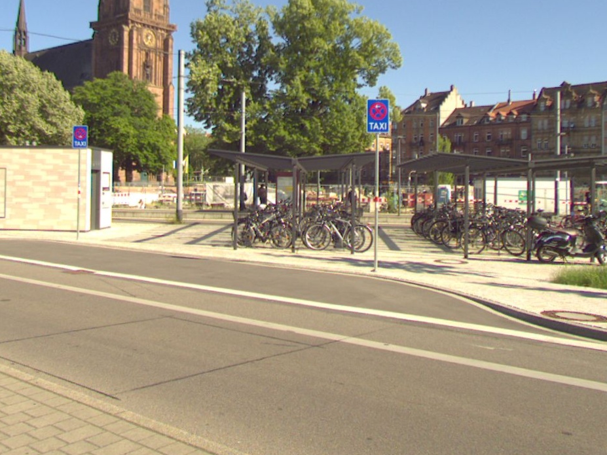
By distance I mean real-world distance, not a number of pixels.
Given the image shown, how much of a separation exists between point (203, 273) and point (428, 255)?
7.17 m

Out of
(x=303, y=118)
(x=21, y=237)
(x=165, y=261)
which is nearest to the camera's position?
(x=165, y=261)

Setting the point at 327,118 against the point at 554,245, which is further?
the point at 327,118

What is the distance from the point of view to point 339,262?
574 inches

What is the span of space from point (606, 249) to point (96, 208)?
53.1ft

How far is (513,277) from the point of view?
13159 mm

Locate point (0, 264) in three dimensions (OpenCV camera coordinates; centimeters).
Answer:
(-623, 76, 1306)

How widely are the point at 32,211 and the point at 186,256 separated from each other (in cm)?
951

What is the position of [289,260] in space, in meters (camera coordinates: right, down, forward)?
(-0.35, 0.70, 14.73)

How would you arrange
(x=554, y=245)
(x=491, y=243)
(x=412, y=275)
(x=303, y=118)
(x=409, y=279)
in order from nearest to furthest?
(x=409, y=279) < (x=412, y=275) < (x=554, y=245) < (x=491, y=243) < (x=303, y=118)

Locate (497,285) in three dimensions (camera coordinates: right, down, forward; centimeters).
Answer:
(324, 93, 1144)

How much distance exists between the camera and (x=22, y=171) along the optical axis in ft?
70.6

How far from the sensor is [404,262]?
15678mm

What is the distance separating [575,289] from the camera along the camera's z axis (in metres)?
11.4

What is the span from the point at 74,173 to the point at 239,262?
403 inches

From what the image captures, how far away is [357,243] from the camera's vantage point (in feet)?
56.6

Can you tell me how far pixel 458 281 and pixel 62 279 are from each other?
6925 millimetres

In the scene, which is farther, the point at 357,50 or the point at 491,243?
the point at 357,50

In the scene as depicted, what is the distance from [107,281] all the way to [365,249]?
8003 millimetres

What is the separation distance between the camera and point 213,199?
47745mm

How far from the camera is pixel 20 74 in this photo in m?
69.4

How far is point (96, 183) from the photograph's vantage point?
22905 mm

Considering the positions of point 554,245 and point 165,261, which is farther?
point 554,245
